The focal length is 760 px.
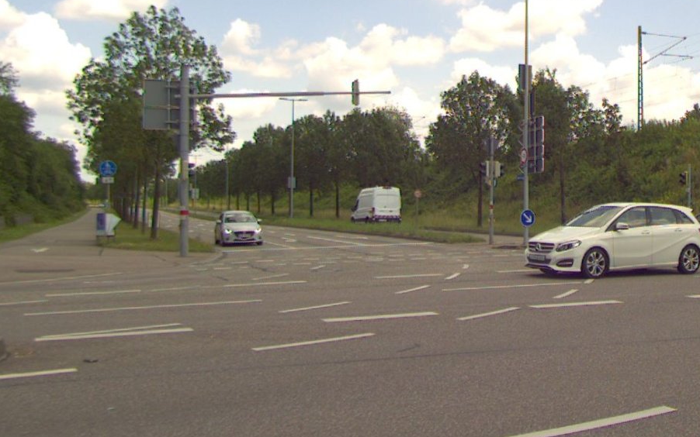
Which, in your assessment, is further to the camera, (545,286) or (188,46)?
(188,46)

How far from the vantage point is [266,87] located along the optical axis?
90.4 ft

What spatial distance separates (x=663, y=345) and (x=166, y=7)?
31.2m

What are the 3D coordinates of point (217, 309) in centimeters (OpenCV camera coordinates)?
(-166, 113, 1048)

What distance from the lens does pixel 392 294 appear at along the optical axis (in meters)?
11.8

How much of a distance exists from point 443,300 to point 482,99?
40.6 metres

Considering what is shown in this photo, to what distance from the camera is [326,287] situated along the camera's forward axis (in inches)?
533

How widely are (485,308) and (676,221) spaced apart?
8421mm

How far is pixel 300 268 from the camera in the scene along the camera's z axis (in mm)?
17702

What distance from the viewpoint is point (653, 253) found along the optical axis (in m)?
15.8

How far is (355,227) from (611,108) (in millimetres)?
18994

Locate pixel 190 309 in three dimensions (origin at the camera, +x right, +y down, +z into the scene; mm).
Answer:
(-2021, 1142, 10598)

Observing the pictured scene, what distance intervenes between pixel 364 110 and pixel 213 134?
128 ft

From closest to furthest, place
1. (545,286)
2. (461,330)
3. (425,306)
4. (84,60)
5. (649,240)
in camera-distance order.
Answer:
1. (461,330)
2. (425,306)
3. (545,286)
4. (649,240)
5. (84,60)

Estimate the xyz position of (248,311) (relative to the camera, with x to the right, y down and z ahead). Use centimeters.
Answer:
(-123, 113, 1018)

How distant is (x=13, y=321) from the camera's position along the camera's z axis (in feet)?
32.1

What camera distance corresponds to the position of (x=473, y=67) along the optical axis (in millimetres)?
50801

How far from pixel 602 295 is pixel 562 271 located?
4.72 m

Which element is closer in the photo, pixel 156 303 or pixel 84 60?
pixel 156 303

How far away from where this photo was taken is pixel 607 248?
15400mm

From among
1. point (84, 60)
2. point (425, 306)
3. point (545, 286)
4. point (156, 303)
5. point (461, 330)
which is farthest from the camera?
point (84, 60)

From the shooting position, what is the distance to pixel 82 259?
893 inches

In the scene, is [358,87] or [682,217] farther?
[358,87]
